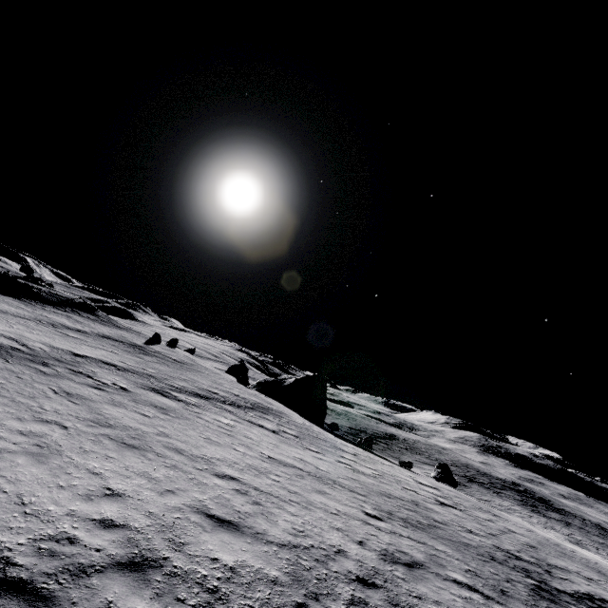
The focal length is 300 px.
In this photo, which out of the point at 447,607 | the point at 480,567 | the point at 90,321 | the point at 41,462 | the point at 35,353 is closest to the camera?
the point at 41,462

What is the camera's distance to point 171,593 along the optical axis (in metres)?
4.87

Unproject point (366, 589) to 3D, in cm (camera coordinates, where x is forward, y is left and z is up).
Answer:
(691, -142, -649)

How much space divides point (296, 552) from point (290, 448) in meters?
9.54

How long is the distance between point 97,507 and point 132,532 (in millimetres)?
979

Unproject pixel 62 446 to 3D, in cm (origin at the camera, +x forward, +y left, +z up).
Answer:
(800, 636, -374)

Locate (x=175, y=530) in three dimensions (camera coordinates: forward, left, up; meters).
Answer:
(6.40, 2.71, -4.77)

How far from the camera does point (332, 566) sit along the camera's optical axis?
7.30 metres

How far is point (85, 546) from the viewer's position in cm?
513

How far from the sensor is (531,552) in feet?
46.7

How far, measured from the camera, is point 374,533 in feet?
32.9

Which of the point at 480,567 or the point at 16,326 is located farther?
the point at 16,326

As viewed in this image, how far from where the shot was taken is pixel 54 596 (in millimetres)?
4129

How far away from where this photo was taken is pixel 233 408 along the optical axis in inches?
841

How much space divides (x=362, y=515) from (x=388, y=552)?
213 cm

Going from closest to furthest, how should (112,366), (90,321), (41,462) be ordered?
(41,462), (112,366), (90,321)

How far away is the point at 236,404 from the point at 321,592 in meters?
18.2

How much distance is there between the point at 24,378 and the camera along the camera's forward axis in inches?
465

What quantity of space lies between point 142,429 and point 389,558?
9182 millimetres

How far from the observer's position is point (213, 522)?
23.7 ft

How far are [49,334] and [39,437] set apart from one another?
757 inches

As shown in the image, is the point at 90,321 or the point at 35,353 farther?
the point at 90,321

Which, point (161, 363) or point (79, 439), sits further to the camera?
point (161, 363)
